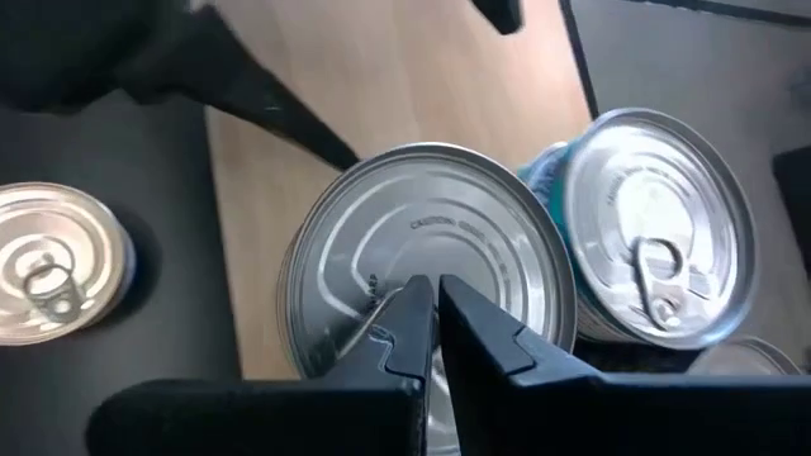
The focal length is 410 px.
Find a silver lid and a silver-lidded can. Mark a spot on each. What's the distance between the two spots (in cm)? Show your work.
Silver lid: pixel (651, 189), depth ≈ 14.7 cm
Silver-lidded can: pixel (66, 245), depth ≈ 21.8 cm
Gap across the image ≈ 27.1 cm
Depth gap = 21.8 - 14.7 = 7.1 cm
Straight-line distance = sqrt(gap across the image^2 + depth gap^2) = sqrt(27.1^2 + 7.1^2) = 28.0 cm
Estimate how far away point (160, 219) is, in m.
0.275
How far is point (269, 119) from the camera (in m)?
0.118
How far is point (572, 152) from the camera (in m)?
0.140
